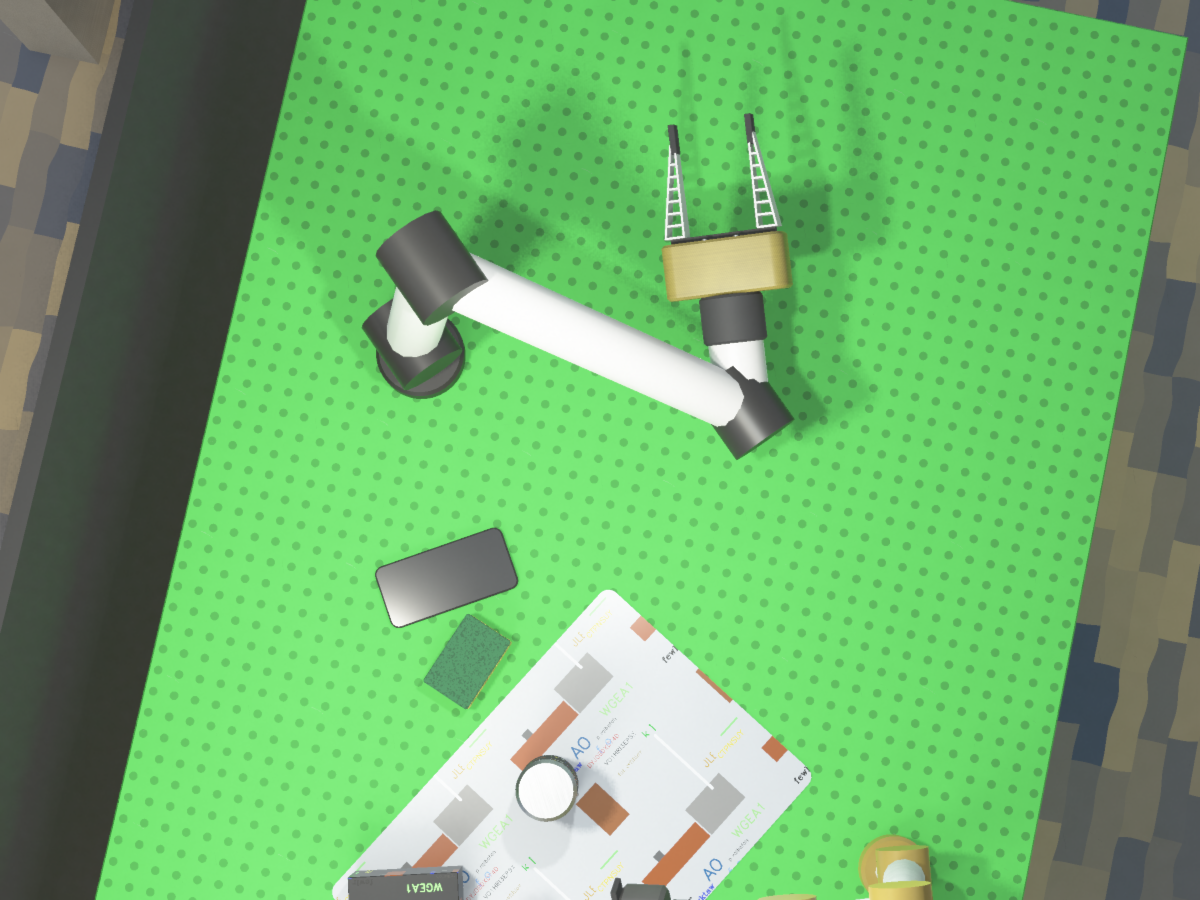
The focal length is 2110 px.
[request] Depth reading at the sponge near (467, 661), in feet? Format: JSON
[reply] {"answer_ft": 7.7}
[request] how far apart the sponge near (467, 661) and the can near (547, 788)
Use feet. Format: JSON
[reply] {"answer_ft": 0.6}
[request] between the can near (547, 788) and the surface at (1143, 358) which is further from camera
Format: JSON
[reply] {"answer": "surface at (1143, 358)"}
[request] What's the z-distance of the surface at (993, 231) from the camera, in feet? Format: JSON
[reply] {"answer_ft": 8.0}
